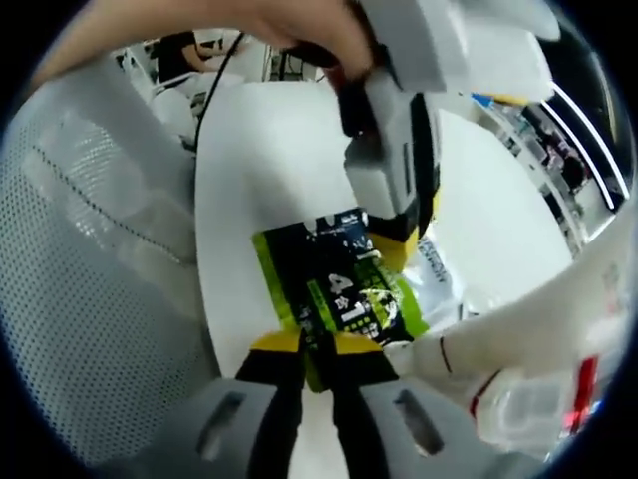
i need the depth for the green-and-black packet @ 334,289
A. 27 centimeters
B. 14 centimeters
B
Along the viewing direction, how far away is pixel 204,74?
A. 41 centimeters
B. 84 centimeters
B
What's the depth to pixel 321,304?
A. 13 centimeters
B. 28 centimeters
A
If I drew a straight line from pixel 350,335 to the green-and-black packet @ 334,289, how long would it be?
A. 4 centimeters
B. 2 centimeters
A
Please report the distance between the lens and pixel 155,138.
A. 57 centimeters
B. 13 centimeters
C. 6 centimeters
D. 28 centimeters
B
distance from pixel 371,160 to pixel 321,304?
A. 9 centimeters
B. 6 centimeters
A
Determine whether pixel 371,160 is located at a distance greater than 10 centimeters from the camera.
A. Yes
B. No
B
